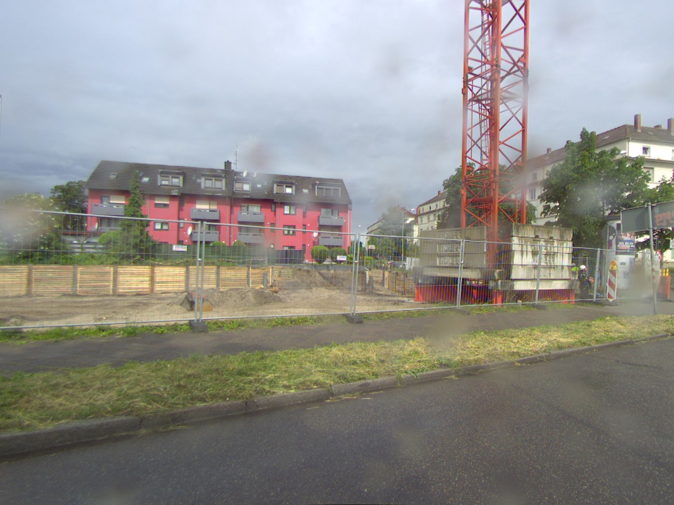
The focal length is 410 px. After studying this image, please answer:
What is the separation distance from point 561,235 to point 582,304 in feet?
15.4

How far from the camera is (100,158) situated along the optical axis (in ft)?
189

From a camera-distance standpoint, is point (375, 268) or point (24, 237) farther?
point (375, 268)

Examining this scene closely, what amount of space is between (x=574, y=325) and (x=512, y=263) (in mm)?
6810

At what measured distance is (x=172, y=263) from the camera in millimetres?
40247

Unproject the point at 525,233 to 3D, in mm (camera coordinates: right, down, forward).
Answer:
(7318, -700, 15820)

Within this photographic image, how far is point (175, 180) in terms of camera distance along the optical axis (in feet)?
182

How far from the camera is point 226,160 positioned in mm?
61901

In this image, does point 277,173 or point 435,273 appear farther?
point 277,173

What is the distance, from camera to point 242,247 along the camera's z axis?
4571cm

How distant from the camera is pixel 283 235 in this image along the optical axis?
191 ft

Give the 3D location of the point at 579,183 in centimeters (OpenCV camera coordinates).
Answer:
(1407, -386, 2351)

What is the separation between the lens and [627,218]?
484 inches

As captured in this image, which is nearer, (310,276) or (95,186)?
(310,276)

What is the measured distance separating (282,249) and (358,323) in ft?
131

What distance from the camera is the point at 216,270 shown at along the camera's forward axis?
4227cm

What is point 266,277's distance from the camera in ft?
149

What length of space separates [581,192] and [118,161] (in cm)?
5647

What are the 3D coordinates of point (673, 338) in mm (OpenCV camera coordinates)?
(6746, 1656, 7984)

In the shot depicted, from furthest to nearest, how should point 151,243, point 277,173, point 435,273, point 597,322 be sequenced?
point 277,173 > point 151,243 > point 435,273 > point 597,322

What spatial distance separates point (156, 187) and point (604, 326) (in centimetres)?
5362

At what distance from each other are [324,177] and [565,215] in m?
44.0

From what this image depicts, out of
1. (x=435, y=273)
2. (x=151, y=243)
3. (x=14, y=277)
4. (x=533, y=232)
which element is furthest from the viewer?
(x=151, y=243)
